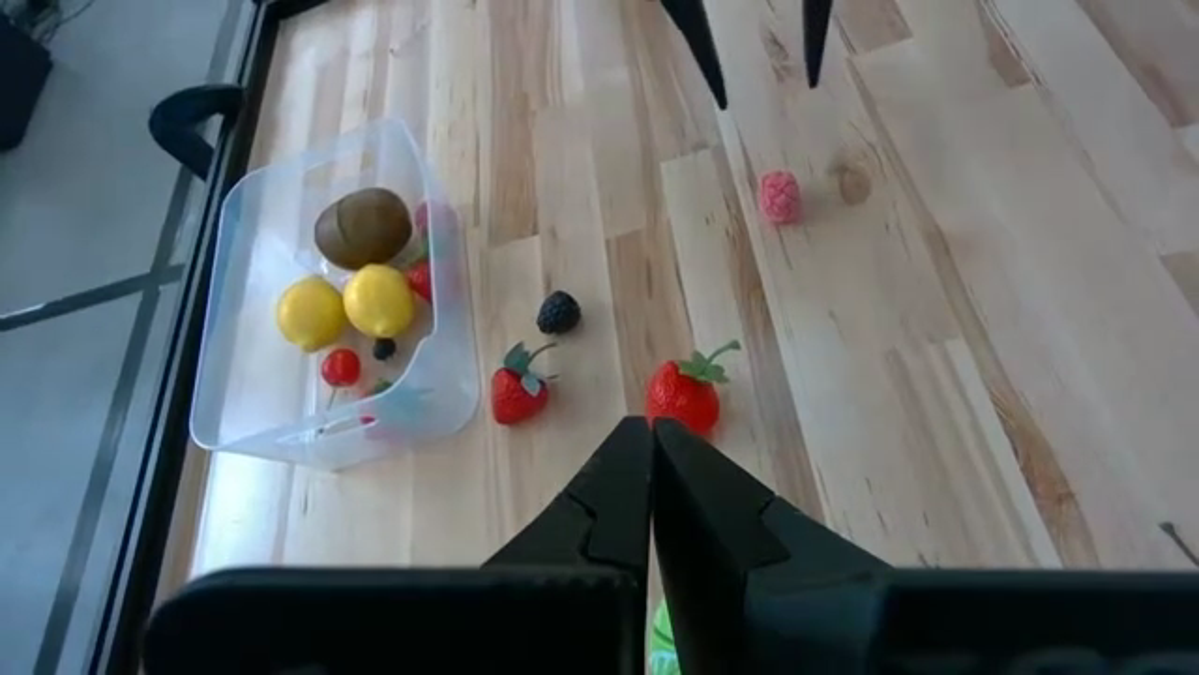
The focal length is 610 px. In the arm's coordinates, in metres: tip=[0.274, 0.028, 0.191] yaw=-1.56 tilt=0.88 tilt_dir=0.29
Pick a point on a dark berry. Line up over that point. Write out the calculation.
Dark berry: at (559, 315)
Spot straight below the gripper: (763, 578)
Gap right in the image ≈ -0.097 m
Gap up in the image ≈ 0.144 m
Image right, in the arm's axes = (cos(yaw), sin(yaw)) = (cos(-1.56), sin(-1.56)) = (0.011, -1.000)
Image up, in the arm's axes = (-sin(yaw), cos(yaw)) = (1.000, 0.011)
Move = gap right × image right + gap up × image up = -0.097 × (0.011, -1.000) + 0.144 × (1.000, 0.011) = (0.143, 0.099) m
Target = tip + move = (0.274, 0.028) + (0.143, 0.099) = (0.417, 0.127) m
Length of the move = √(0.143² + 0.099²) = 0.174 m
Lined up to begin with (within 0.02 m)? 0.174 ≥ 0.02, so no
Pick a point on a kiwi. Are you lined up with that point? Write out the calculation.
Kiwi: at (364, 224)
Spot straight below the gripper: (763, 578)
Gap right in the image ≈ -0.222 m
Gap up in the image ≈ 0.215 m
Image right, in the arm's axes = (cos(yaw), sin(yaw)) = (cos(-1.56), sin(-1.56)) = (0.011, -1.000)
Image up, in the arm's axes = (-sin(yaw), cos(yaw)) = (1.000, 0.011)
Move = gap right × image right + gap up × image up = -0.222 × (0.011, -1.000) + 0.215 × (1.000, 0.011) = (0.213, 0.224) m
Target = tip + move = (0.274, 0.028) + (0.213, 0.224) = (0.487, 0.252) m
Length of the move = √(0.213² + 0.224²) = 0.309 m
Lined up (within 0.02 m)? 0.309 ≥ 0.02, so no
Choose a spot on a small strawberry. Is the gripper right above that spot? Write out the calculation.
Small strawberry: at (518, 385)
Spot straight below the gripper: (763, 578)
Gap right in the image ≈ -0.118 m
Gap up in the image ≈ 0.100 m
Image right, in the arm's axes = (cos(yaw), sin(yaw)) = (cos(-1.56), sin(-1.56)) = (0.011, -1.000)
Image up, in the arm's axes = (-sin(yaw), cos(yaw)) = (1.000, 0.011)
Move = gap right × image right + gap up × image up = -0.118 × (0.011, -1.000) + 0.100 × (1.000, 0.011) = (0.099, 0.119) m
Target = tip + move = (0.274, 0.028) + (0.099, 0.119) = (0.373, 0.147) m
Length of the move = √(0.099² + 0.119²) = 0.155 m
Lined up (within 0.02 m)? 0.155 ≥ 0.02, so no
